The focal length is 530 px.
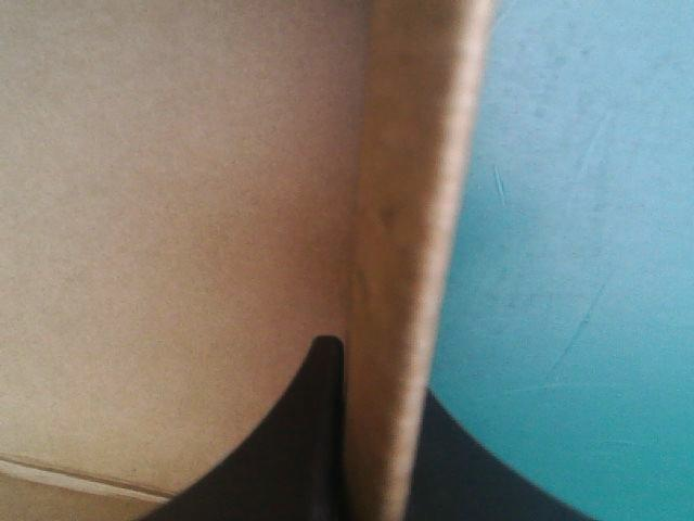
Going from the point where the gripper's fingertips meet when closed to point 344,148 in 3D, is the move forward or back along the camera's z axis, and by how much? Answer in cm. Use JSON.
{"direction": "forward", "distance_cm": 4.0}

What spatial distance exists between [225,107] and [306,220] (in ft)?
0.14

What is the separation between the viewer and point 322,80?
0.16m

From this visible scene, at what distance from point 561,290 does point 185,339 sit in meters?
0.13

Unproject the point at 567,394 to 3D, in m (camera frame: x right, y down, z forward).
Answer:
(0.075, 0.054, 0.183)

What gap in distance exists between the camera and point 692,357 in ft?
0.58

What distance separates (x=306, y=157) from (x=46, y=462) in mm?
149

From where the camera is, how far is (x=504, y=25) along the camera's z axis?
0.16 metres

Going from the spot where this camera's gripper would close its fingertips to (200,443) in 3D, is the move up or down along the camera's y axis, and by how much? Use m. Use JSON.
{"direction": "down", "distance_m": 0.043}

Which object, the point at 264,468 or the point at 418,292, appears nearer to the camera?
the point at 264,468

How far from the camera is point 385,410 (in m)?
0.09

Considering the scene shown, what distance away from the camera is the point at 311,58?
15.8 centimetres

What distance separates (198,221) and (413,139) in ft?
0.25

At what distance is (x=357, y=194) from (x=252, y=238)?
0.125 feet

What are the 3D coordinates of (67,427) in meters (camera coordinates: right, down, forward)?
(-0.101, 0.069, 0.196)

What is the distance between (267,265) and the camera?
176mm

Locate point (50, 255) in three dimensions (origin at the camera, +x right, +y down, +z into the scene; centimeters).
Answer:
(-9.9, 0.7, 18.1)

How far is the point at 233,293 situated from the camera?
180 mm

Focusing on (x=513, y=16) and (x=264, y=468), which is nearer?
(x=264, y=468)

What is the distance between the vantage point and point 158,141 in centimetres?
16.9

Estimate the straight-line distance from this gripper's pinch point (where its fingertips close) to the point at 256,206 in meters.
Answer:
0.07

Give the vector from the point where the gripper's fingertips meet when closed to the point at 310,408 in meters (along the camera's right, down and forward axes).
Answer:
(-0.007, -0.004, -0.035)

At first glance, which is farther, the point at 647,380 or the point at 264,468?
the point at 647,380

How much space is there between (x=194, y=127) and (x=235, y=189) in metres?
0.02

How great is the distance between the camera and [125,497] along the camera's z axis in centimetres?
19.9
